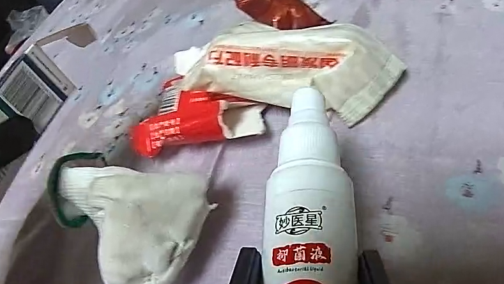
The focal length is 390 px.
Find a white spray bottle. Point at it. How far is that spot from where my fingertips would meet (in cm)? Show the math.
Where the fingertips would meet: at (308, 265), depth ~ 12.9 cm
White spray bottle: at (309, 235), depth ~ 11.1 cm
Ahead = object depth - fingertip depth = 11.1 - 12.9 = -1.8 cm
Right of the fingertips ~ 0.0 cm
Down from the fingertips ~ -1.4 cm
Total distance = sqrt(ahead**2 + right**2 + down**2) = sqrt((-1.8)**2 + 0.0**2 + (-1.4)**2) = 2.3 cm
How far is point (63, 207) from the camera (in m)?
0.178
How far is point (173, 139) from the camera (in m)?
0.220
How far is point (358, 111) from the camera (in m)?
0.212
